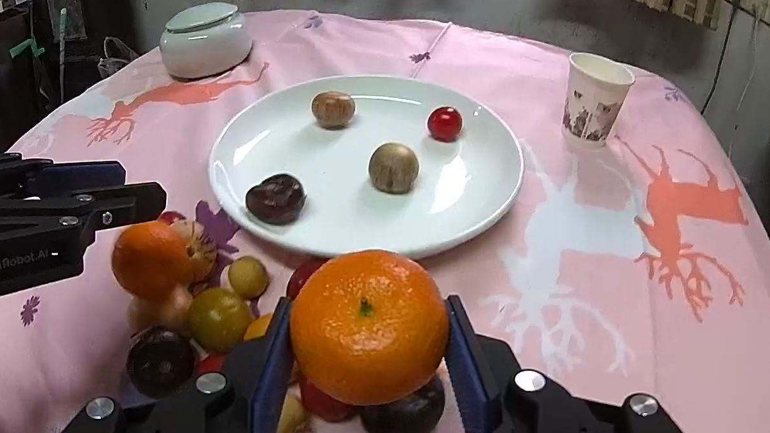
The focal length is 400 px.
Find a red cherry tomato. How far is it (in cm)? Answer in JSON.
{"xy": [446, 122], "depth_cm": 35.0}
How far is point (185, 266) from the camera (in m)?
0.22
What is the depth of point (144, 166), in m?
0.34
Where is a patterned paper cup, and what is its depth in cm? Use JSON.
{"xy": [600, 82], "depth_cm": 31.0}
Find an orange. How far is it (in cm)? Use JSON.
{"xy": [368, 316], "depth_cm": 9.4}
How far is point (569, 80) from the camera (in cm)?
34.7
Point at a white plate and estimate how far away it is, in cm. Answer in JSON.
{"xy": [468, 183], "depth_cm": 31.7}
